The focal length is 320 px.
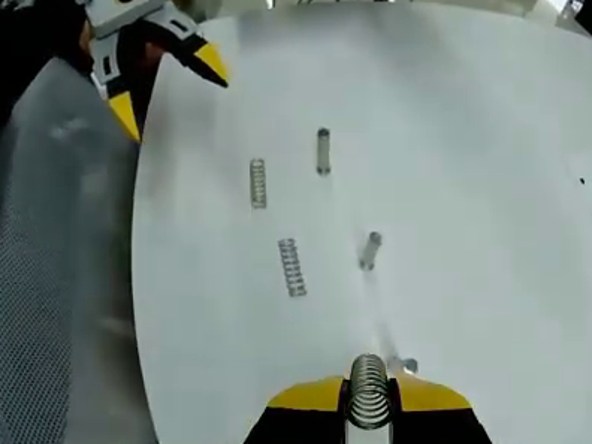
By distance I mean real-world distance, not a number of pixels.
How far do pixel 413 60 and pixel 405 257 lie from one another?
0.324 metres

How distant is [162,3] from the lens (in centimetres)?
23.8

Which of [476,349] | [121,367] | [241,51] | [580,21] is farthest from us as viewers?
[580,21]

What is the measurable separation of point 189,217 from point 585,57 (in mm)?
956

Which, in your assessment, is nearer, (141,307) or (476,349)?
(476,349)

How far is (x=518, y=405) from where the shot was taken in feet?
0.666

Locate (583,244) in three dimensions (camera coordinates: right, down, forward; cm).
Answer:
(34.7, 2.3, 26.6)

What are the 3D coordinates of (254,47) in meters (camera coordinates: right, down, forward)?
(-0.077, -0.278, 0.450)

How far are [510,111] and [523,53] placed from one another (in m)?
0.241

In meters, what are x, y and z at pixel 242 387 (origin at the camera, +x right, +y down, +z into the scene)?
(-0.051, 0.139, 0.241)

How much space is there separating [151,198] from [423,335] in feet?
1.038

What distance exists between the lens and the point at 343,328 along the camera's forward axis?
0.258m

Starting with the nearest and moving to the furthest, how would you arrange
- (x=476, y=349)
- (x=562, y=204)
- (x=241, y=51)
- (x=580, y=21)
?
(x=476, y=349) < (x=562, y=204) < (x=241, y=51) < (x=580, y=21)

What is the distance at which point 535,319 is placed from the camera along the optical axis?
0.238m

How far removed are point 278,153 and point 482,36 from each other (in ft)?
1.597

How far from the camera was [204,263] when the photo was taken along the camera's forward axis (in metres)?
0.295

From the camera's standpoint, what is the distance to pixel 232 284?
28.3 centimetres

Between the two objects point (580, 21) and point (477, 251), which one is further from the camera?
point (580, 21)

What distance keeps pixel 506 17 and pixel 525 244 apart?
0.635 metres

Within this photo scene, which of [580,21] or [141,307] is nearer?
[141,307]

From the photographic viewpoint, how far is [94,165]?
324mm

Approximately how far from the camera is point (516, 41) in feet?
1.532

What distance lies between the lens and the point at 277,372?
0.245 m
